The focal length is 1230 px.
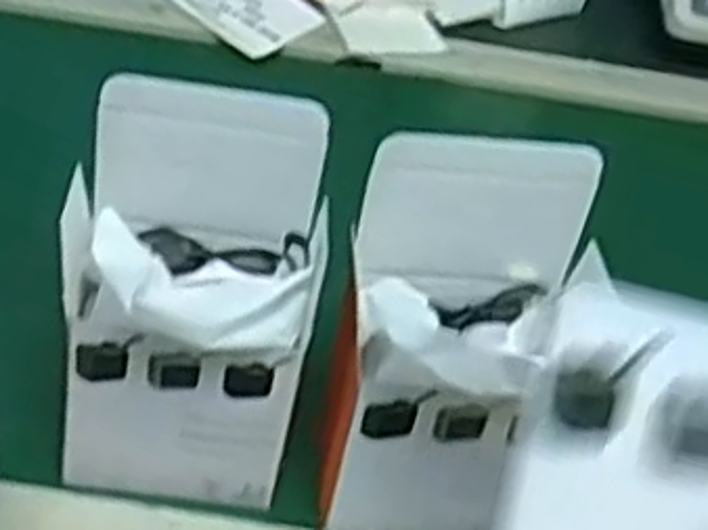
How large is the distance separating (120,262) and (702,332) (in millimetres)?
224

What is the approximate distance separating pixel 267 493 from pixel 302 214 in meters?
0.13

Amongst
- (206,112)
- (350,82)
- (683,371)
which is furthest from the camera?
(350,82)

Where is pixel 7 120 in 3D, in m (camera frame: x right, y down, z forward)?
(-0.306, -0.127, 1.063)

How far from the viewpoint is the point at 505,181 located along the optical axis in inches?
20.26

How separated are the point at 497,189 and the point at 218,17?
39.3cm

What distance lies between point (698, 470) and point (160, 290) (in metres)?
0.21

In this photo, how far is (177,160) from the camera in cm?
51.7

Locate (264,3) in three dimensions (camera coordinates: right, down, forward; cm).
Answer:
(-6.4, -18.8, 87.0)

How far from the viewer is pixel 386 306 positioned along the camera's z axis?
484mm

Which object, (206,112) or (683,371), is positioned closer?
(683,371)

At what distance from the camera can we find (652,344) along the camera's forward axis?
34.5 cm

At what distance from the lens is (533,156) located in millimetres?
509

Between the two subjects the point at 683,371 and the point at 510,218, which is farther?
the point at 510,218

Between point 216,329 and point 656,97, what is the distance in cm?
50.5

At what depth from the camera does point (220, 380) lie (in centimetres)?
52.0

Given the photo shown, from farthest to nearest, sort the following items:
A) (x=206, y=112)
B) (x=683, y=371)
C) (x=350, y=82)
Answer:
(x=350, y=82) > (x=206, y=112) > (x=683, y=371)

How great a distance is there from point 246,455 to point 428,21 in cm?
43.4

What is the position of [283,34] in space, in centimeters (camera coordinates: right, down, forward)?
(-4.9, -16.2, 85.3)

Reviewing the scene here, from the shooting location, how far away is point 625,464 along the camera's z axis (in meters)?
0.34

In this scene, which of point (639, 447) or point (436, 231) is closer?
point (639, 447)

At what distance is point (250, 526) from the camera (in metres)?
0.56

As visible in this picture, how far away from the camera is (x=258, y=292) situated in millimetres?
490
